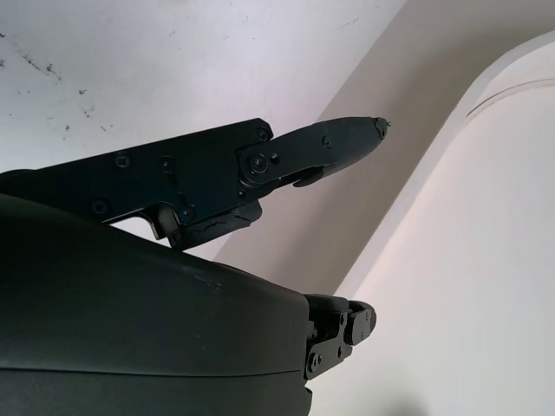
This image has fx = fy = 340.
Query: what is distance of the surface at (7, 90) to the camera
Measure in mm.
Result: about 218 mm
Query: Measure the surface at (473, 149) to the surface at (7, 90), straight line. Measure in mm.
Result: about 1161 mm
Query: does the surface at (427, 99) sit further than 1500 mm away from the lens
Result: no
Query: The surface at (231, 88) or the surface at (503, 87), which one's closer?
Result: the surface at (231, 88)
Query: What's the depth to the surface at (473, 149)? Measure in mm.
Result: about 1073 mm
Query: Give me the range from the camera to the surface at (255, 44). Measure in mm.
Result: about 442 mm
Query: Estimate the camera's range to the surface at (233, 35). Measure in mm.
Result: about 389 mm
